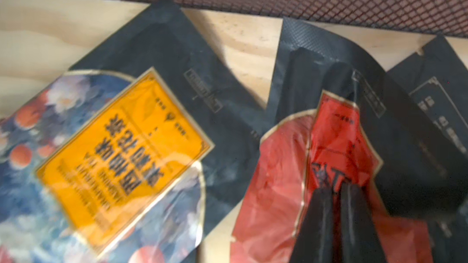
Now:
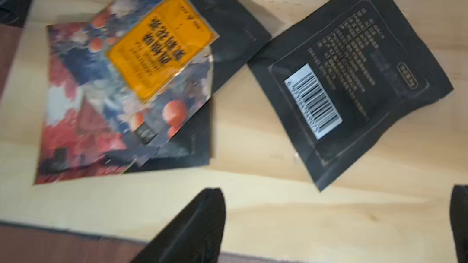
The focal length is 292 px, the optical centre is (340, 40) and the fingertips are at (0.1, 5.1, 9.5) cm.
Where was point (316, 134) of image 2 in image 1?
out of view
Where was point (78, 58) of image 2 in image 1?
out of view
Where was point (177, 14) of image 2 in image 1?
[150, 112]
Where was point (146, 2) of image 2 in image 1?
[101, 89]
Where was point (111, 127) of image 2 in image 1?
out of view
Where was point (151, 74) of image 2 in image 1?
[109, 208]
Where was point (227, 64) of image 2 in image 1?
[227, 188]
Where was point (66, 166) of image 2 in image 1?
out of view
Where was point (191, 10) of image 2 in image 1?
[171, 104]
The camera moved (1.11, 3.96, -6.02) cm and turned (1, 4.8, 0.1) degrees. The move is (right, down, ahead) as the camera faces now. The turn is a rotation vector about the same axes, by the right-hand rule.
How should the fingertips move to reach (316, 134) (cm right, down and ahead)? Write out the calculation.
Match in image 1: out of view, so can't triangulate
Depth by eye ≈ 15.6 cm
Right of the camera ≈ -1.3 cm
Down from the camera ≈ 4.7 cm
From the fingertips = (right, down, depth) - fingertips = (-1.3, 4.7, 15.6) - (0.1, 5.1, 9.5) = (-1.4, -0.4, 6.1) cm
Is that point where the fingertips would close? no
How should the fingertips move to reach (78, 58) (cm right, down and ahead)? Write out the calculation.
Match in image 1: out of view, so can't triangulate
Depth by eye ≈ 15.9 cm
Right of the camera = (x - centre x) * depth / focal length = (78 - 340) * 15.9 / 292 = -14.3 cm
Down from the camera = (y - centre y) * depth / focal length = (58 - 40) * 15.9 / 292 = 1.0 cm
From the fingertips = (right, down, depth) - fingertips = (-14.3, 1.0, 15.9) - (0.1, 5.1, 9.5) = (-14.4, -4.1, 6.4) cm
Is that point where the fingertips would close? no
